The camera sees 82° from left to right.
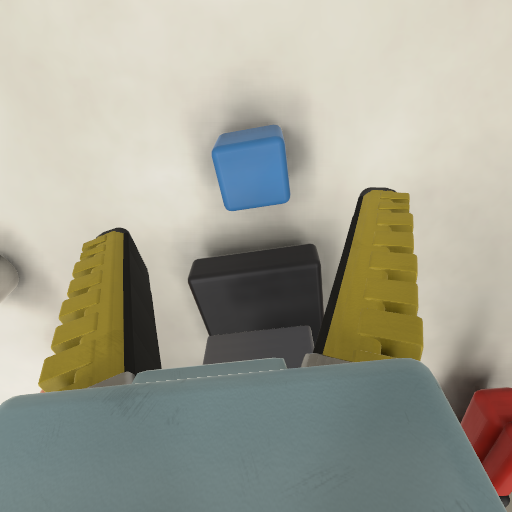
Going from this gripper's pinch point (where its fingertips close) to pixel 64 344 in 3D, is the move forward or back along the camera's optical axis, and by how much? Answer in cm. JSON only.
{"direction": "back", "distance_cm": 5.9}

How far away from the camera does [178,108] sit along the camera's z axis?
0.229m

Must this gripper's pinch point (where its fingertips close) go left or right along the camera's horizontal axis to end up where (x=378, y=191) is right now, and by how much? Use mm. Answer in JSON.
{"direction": "right", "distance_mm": 56}

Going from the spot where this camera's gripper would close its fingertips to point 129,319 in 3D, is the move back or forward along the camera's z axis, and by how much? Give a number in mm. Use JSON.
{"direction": "back", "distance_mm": 53}

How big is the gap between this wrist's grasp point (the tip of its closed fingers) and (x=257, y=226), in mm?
149

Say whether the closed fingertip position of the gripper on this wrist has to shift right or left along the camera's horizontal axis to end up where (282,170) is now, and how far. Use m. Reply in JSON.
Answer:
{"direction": "right", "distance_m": 0.024}

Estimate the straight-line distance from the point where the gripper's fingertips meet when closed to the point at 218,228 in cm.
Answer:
15.4

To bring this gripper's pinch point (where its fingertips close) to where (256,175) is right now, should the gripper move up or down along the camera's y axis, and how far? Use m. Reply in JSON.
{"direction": "up", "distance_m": 0.048}

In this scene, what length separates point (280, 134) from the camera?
0.677 ft

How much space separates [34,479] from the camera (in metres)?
0.043

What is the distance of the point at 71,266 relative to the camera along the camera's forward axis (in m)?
0.319

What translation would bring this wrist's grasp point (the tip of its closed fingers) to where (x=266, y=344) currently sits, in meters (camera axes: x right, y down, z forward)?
(0.014, 0.078, 0.088)

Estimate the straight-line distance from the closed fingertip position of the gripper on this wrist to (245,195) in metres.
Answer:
0.086

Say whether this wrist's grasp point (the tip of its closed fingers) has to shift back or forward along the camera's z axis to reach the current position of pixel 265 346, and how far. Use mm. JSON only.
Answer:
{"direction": "forward", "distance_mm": 87}

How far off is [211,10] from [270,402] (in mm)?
240

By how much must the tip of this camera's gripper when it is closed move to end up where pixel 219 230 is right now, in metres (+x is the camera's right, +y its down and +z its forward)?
(-0.030, -0.016, 0.151)

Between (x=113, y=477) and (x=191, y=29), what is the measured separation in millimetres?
246

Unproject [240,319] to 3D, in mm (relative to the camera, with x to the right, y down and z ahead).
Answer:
(-15, 62, 287)

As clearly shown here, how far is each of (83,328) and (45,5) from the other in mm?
235

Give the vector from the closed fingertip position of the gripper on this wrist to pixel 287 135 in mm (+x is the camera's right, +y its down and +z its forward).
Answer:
(31, -88, 99)
